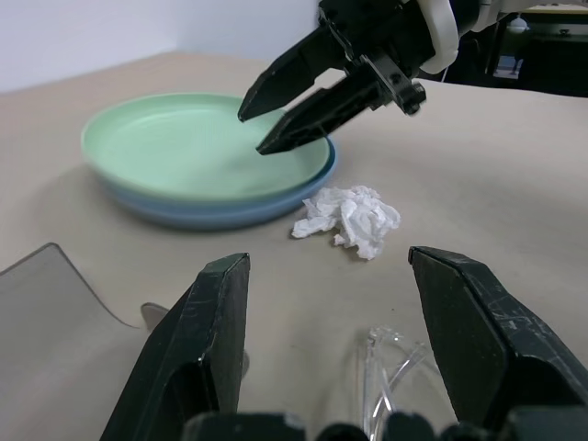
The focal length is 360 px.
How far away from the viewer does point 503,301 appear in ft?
0.225

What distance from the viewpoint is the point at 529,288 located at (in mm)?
216

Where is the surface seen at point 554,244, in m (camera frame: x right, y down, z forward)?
(0.184, 0.015, 0.249)

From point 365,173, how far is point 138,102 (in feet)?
0.721

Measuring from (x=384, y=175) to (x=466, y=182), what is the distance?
7.2 centimetres

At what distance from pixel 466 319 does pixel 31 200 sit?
32.7cm

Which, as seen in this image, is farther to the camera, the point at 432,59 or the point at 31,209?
the point at 31,209

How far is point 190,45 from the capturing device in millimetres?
821

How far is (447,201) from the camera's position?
0.291 m

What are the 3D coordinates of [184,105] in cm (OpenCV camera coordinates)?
(-10.8, -11.9, 36.2)

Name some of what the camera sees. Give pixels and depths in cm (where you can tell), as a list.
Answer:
- blue plate [216, 214]: 22.9 cm
- green plate [202, 147]

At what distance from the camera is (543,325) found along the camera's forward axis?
0.064 metres

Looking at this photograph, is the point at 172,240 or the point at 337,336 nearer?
the point at 337,336

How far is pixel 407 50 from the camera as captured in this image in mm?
184

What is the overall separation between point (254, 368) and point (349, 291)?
2.84 inches

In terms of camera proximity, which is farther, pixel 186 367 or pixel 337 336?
pixel 337 336

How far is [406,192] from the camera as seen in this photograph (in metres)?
0.301

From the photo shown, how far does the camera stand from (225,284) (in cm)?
7.7
